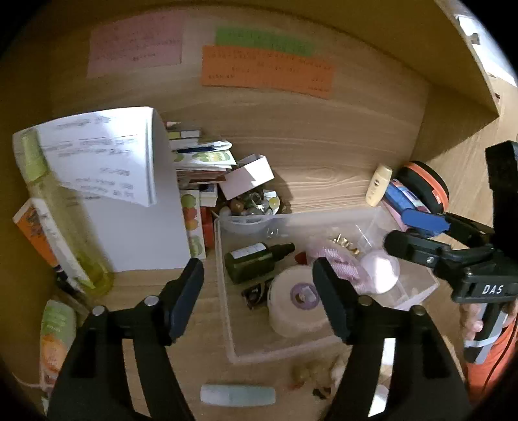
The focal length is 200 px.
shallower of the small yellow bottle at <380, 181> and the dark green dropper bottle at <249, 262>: dark green dropper bottle
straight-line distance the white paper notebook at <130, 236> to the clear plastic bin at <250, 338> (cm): 18.0
